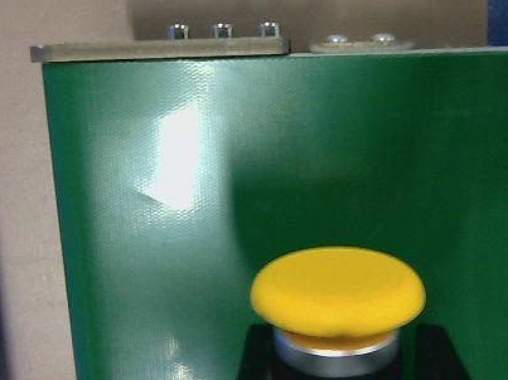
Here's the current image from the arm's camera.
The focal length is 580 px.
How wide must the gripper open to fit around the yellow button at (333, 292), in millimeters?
roughly 40 millimeters
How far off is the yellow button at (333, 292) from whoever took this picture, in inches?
roughly 5.1 inches
